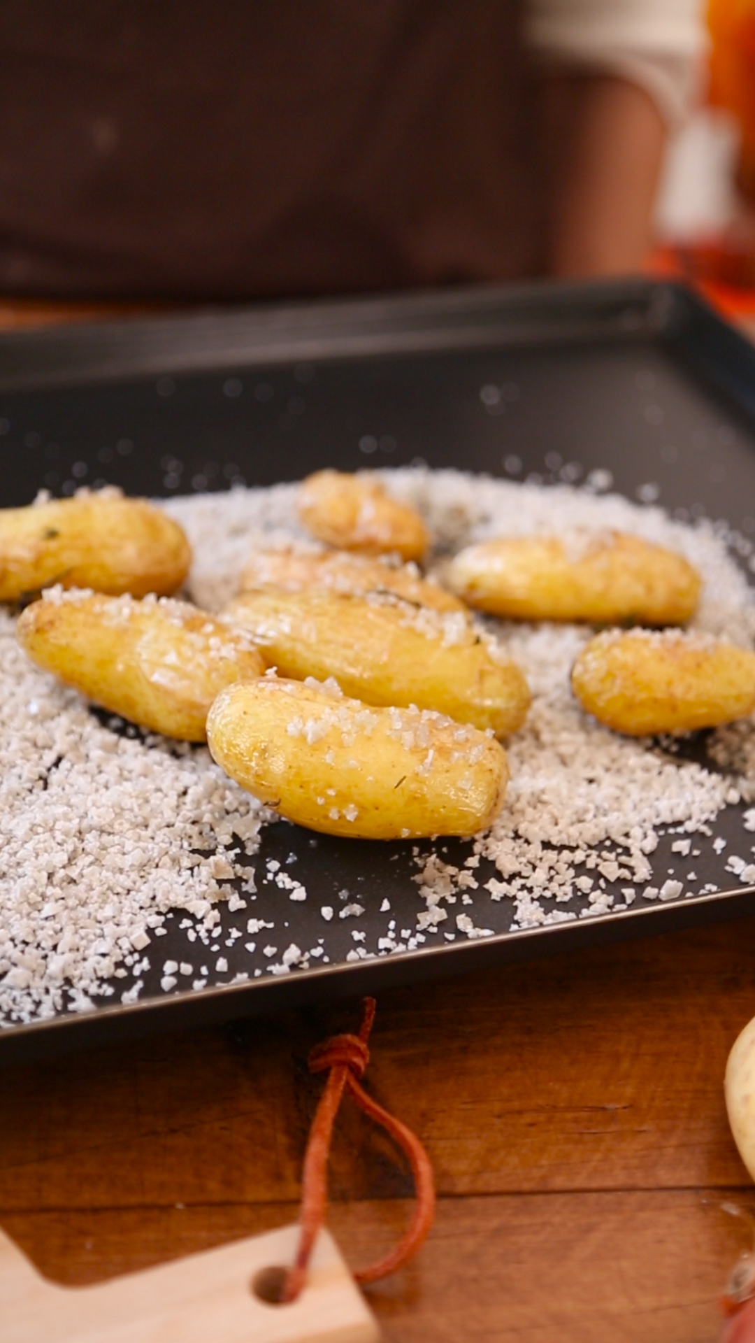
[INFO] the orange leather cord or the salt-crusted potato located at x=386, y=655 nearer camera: The orange leather cord
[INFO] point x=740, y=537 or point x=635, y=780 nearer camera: Point x=635, y=780
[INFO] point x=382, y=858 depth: 42.6 cm
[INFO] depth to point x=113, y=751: 44.9 cm
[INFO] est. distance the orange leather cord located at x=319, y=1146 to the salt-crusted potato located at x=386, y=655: 13.2 cm
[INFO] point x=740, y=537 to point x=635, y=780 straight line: 14.0 cm
